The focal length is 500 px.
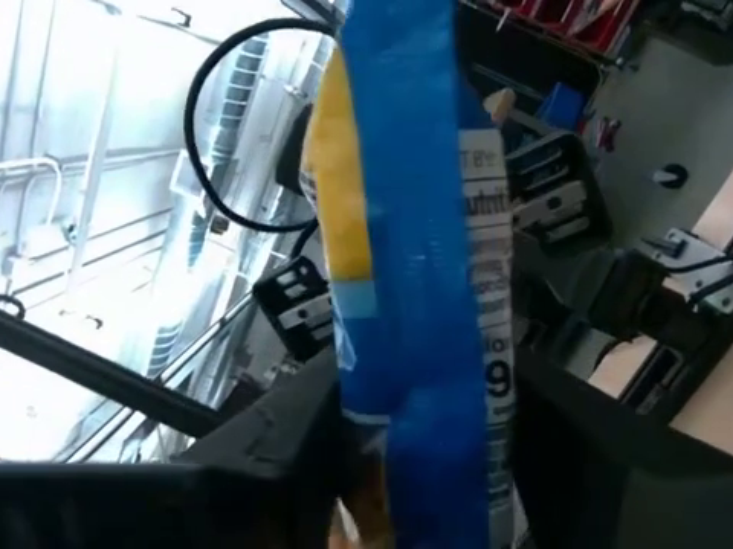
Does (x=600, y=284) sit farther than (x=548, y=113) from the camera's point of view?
No

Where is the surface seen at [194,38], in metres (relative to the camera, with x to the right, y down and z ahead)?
(-1.237, -1.698, 3.542)

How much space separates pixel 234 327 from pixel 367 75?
4.852 metres

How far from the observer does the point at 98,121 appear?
294.3 cm

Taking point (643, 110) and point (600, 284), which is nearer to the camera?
point (600, 284)

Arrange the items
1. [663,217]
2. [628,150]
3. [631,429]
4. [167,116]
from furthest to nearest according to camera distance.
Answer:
1. [167,116]
2. [628,150]
3. [663,217]
4. [631,429]

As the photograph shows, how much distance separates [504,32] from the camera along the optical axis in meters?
4.060

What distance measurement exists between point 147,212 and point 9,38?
5.864 ft

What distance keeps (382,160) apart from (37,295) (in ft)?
12.447

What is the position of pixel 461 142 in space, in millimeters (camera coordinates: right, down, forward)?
(14, -20, 75)

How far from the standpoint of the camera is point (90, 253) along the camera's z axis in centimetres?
352.5

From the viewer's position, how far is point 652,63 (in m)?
3.488

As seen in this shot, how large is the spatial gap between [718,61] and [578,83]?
1.576 m

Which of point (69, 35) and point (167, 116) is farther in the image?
point (167, 116)

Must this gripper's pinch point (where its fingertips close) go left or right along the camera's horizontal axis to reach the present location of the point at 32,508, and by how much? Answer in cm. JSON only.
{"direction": "left", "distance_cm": 3.5}

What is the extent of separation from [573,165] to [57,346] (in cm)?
60.8

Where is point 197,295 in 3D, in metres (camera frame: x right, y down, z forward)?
(-1.597, 0.196, 4.672)

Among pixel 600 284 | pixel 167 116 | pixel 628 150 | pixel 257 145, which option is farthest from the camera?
pixel 257 145

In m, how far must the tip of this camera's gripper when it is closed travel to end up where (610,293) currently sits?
0.447

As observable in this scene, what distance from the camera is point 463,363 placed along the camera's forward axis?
0.078 m

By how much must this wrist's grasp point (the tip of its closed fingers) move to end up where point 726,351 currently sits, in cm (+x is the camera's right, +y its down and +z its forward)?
(35.2, 5.9, 38.3)

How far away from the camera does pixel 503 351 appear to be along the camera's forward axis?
7.8 cm

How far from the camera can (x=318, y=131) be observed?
0.077 metres

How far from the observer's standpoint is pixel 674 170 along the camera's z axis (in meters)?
2.421

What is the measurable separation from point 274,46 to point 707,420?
4333mm

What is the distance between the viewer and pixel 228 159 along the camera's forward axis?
4.274 meters

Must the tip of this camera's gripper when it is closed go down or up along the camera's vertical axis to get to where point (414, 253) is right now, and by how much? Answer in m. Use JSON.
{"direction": "up", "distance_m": 0.022}
